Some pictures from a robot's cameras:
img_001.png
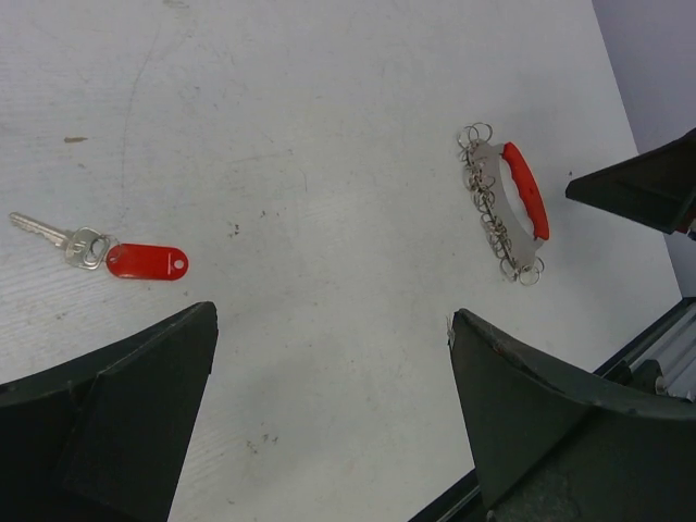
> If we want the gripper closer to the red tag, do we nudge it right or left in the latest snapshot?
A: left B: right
A
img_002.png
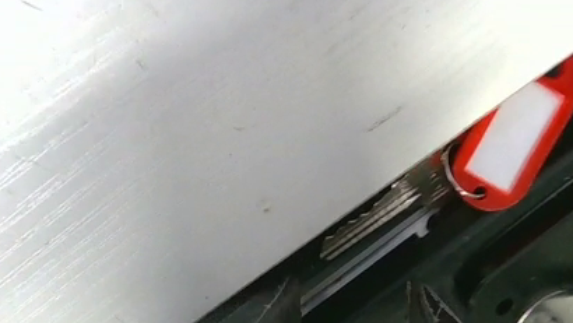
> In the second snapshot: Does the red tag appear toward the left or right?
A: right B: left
A
